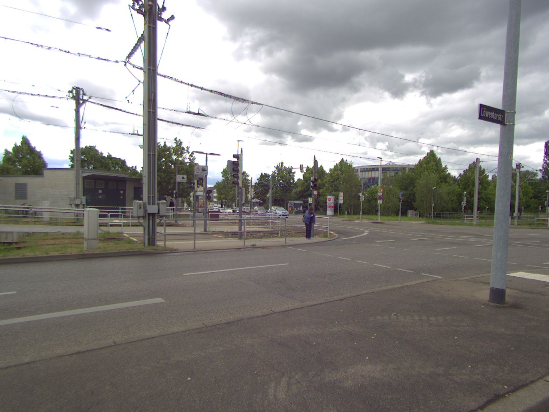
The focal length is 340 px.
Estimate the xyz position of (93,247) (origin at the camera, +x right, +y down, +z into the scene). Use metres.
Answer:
(-5.31, 1.15, 9.63)

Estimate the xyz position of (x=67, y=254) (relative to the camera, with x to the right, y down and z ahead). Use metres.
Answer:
(-5.51, 1.24, 8.70)

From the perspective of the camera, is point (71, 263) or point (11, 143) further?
point (11, 143)

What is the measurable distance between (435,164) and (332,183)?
2038cm

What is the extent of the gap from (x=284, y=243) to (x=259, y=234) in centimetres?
410

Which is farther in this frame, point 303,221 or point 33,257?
point 303,221

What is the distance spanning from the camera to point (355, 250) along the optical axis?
1154 cm

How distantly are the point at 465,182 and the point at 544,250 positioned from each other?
63.2 metres

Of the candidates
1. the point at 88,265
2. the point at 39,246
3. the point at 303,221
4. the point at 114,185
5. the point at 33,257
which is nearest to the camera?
the point at 88,265

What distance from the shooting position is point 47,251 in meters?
8.59

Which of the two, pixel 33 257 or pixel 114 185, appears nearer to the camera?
pixel 33 257

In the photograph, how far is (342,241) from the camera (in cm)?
1429

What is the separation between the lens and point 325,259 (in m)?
9.62

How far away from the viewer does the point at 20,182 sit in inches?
1072

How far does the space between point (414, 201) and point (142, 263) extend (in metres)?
56.0

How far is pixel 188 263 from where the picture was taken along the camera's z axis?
27.4 feet

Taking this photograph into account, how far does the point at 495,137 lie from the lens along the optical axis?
516 centimetres

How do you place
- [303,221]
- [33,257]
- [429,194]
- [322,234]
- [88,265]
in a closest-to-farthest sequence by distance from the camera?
[88,265], [33,257], [303,221], [322,234], [429,194]

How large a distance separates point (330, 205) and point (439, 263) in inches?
2249

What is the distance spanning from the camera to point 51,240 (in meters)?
12.1

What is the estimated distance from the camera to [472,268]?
28.5ft

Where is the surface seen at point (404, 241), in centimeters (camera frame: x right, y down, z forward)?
(567, 151, 1514)

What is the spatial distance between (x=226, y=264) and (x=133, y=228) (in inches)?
390
